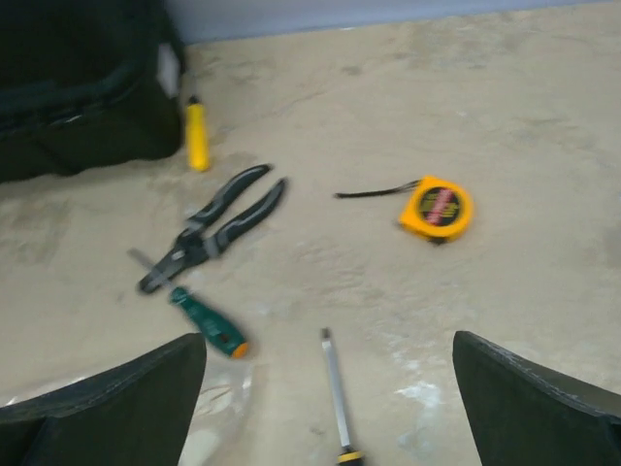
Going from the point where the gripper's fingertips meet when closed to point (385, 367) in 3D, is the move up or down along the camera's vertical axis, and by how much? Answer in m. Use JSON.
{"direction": "down", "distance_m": 0.073}

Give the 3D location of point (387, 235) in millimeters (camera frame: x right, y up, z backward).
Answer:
(72, -2, -391)

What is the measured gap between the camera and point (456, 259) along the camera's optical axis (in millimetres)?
369

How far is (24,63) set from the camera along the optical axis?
1.146 feet

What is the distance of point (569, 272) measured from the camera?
0.346 m

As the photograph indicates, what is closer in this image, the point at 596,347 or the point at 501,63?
the point at 596,347

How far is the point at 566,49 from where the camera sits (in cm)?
44.1

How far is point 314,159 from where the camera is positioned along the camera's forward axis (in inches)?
17.39

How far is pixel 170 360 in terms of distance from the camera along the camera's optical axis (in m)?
0.112

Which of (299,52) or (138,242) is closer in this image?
(138,242)

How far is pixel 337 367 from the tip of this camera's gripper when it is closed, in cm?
21.9

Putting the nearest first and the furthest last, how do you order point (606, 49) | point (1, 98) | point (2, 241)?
point (1, 98) < point (606, 49) < point (2, 241)

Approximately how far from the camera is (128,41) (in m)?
0.371

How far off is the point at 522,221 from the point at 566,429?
33.7cm

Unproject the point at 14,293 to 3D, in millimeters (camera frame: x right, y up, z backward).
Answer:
(-303, -62, -443)

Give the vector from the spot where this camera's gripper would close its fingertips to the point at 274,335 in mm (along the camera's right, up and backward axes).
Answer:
(-37, -53, -228)

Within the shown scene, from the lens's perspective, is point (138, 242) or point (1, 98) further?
point (138, 242)

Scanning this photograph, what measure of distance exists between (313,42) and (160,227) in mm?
285

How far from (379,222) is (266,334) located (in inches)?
5.77

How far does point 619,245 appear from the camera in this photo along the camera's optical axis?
346mm

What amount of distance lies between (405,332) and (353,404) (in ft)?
0.237

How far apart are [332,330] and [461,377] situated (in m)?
0.238

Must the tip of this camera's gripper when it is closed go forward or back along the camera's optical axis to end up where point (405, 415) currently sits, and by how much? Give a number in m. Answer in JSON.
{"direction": "forward", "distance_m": 0.181}

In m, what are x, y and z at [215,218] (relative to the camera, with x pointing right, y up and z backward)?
(-0.095, 0.014, -0.430)

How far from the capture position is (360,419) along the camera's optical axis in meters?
0.331

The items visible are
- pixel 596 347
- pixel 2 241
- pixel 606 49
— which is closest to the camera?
pixel 596 347

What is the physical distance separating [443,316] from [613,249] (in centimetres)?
15.9
